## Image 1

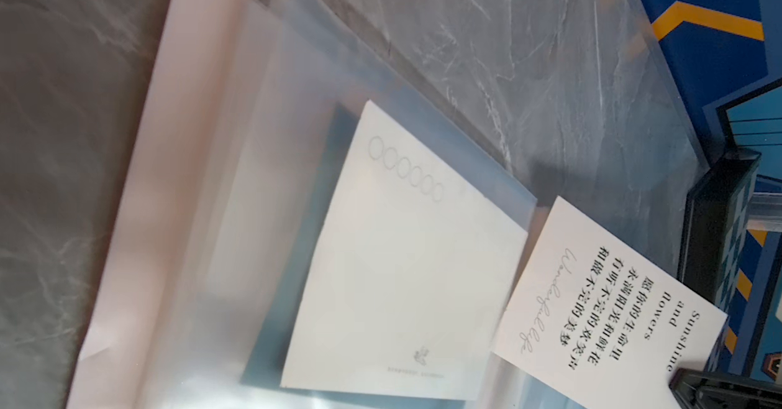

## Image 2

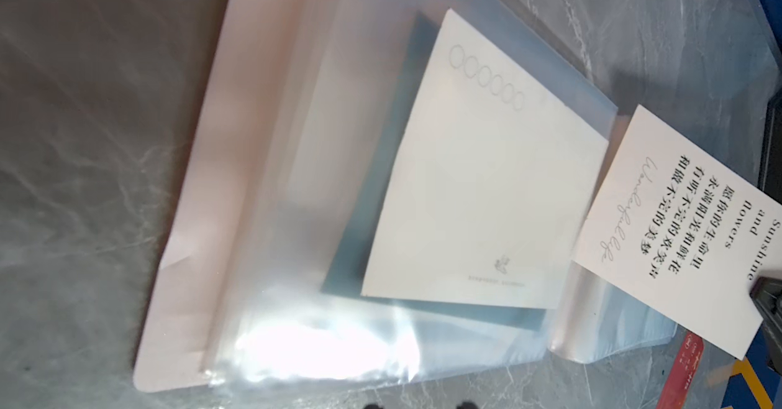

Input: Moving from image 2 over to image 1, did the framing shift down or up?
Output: Up
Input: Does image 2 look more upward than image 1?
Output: No
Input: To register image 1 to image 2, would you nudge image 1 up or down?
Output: Up
